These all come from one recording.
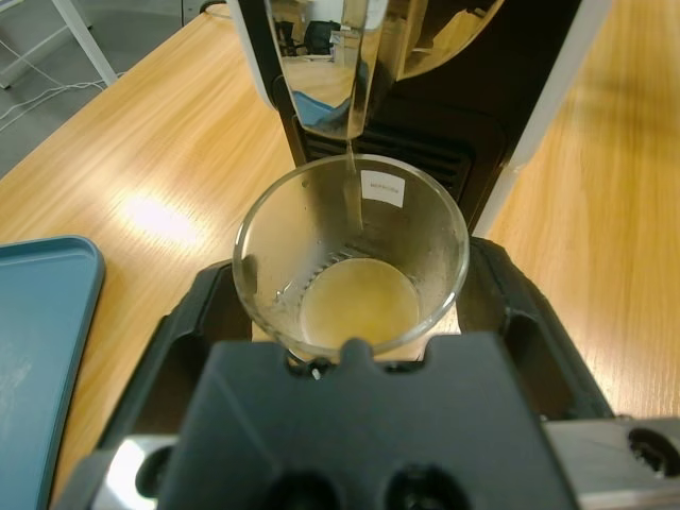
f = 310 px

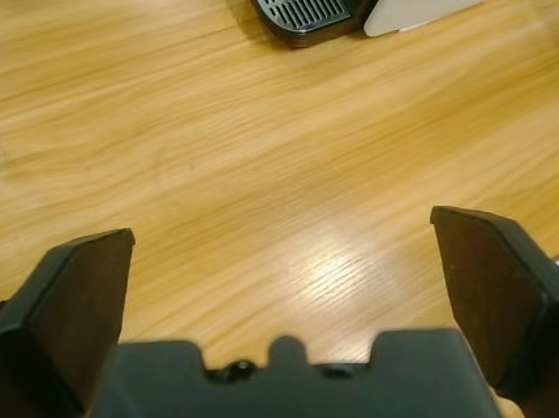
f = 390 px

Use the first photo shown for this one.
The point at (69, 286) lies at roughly 22 centimetres from the camera.
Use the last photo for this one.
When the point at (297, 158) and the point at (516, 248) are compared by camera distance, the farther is the point at (297, 158).
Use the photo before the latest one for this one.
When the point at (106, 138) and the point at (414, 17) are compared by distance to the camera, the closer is the point at (414, 17).
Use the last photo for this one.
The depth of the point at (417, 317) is 33 centimetres.
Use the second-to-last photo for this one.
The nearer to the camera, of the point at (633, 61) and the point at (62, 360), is the point at (62, 360).
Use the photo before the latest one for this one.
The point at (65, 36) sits 186 centimetres from the camera.
